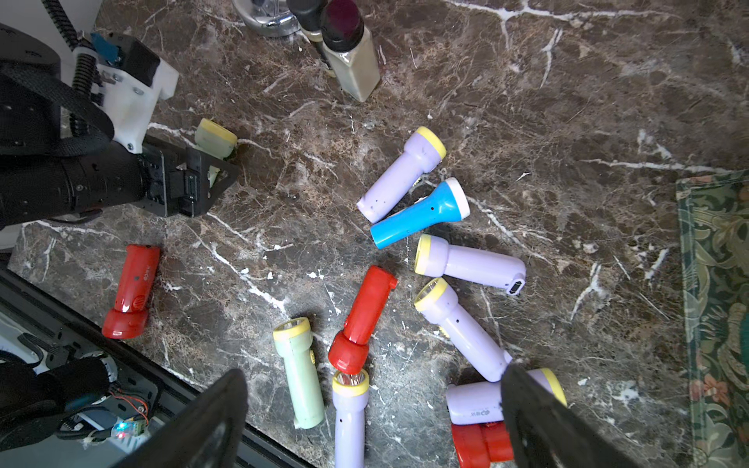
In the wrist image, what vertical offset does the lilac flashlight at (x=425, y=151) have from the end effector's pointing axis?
The lilac flashlight at (x=425, y=151) is 1.2 in up.

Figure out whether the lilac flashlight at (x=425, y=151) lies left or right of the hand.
Right!

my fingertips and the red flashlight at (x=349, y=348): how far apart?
It's 9.0 in.

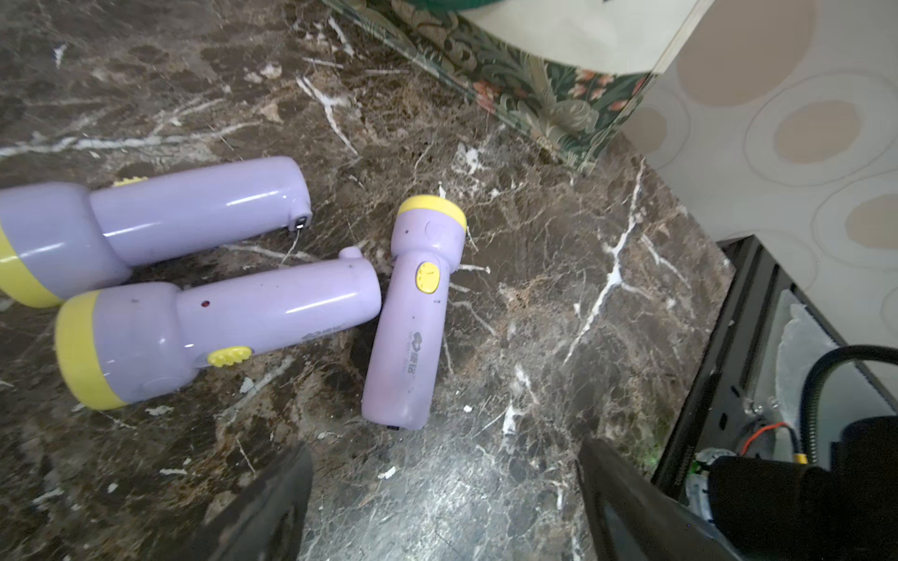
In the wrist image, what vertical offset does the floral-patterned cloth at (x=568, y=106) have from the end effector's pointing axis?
The floral-patterned cloth at (x=568, y=106) is 3.6 in up.

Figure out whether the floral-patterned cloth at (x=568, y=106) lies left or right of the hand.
Right!

